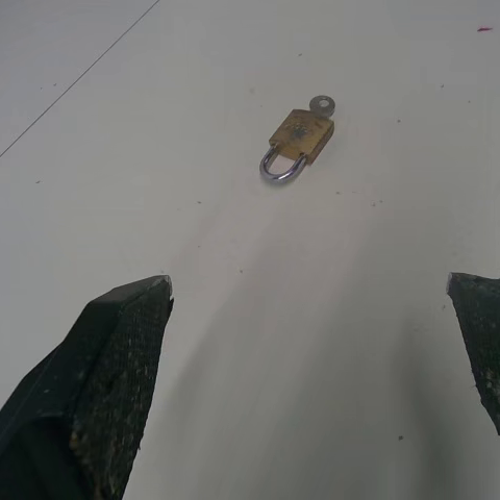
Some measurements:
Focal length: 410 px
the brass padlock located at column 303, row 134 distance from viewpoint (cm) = 19
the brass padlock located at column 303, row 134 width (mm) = 23
